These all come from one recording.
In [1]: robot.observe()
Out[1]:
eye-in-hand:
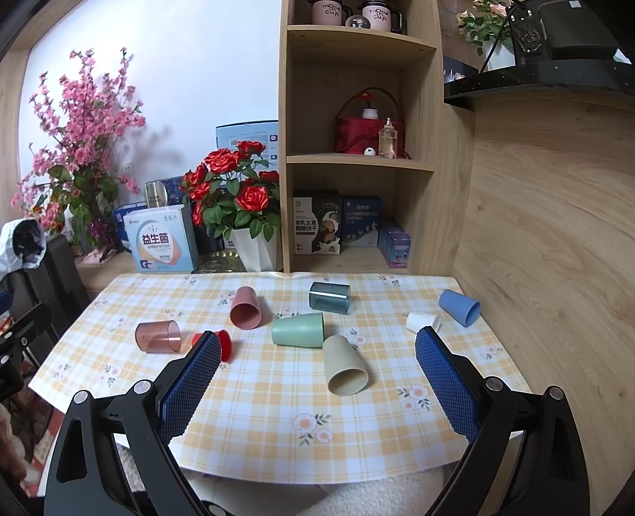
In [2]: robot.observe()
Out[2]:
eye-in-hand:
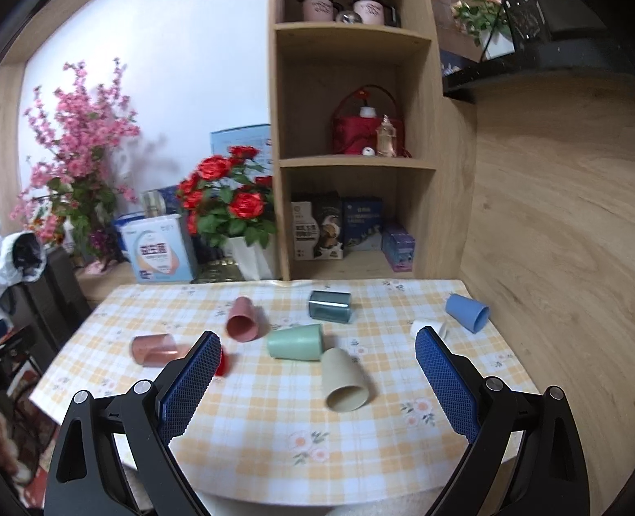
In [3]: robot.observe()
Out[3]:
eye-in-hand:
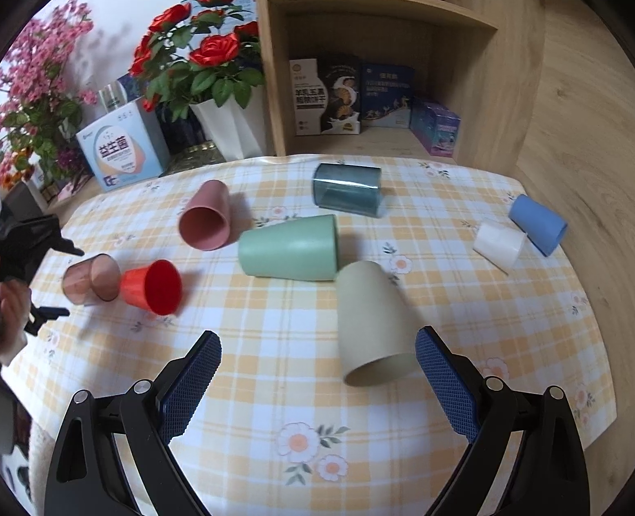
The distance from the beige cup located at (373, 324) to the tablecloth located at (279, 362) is 11 cm.
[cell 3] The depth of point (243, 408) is 20 cm.
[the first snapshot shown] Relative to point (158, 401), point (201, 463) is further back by 20 cm.
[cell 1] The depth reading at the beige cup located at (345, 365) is 38 cm.
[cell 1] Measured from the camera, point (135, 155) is 90 cm away.
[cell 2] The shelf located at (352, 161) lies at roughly 59 cm from the camera.
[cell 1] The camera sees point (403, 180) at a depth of 88 cm.
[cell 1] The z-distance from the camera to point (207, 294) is 67 cm.
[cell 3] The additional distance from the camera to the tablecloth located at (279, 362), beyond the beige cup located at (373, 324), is 5 cm.
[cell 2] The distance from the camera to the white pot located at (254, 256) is 70 cm.
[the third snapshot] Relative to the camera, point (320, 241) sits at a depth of 24 cm.
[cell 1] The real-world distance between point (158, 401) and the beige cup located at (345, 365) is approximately 36 cm.
